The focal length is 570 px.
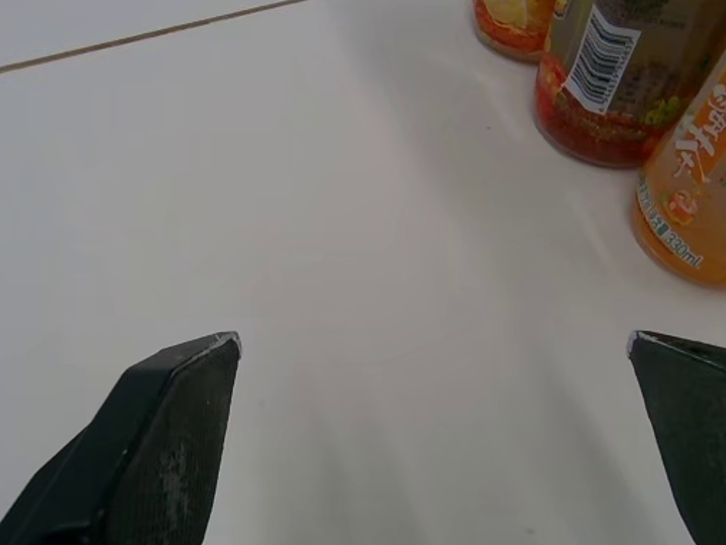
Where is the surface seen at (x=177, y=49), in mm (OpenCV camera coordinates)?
(-85, -103, 267)

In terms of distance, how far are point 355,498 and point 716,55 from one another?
0.17m

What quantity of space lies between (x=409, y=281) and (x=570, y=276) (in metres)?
0.06

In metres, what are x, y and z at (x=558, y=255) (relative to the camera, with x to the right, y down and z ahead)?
(0.072, -0.006, 0.206)

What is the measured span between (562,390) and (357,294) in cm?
7.6

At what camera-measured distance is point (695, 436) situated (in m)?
0.08

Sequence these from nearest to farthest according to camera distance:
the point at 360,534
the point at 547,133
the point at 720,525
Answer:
the point at 720,525
the point at 360,534
the point at 547,133

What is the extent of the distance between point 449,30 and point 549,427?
0.636ft

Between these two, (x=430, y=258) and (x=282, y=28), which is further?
(x=282, y=28)

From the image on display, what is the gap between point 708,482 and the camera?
7.5 centimetres

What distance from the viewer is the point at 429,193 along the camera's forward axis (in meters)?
0.22

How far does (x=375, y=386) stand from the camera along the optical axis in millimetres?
180

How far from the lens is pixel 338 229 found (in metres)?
0.21

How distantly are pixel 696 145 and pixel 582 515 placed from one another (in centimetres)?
11.5

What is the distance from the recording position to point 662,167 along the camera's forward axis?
0.600 ft

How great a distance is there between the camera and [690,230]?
17.8cm

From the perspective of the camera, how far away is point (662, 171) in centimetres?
18.3

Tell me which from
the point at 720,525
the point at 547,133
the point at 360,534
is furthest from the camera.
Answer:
the point at 547,133

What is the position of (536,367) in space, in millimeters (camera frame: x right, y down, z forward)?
(58, 32, 184)

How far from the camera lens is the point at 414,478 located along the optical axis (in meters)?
0.17

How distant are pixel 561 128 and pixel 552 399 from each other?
0.10m

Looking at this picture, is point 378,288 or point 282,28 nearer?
point 378,288

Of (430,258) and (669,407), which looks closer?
(669,407)
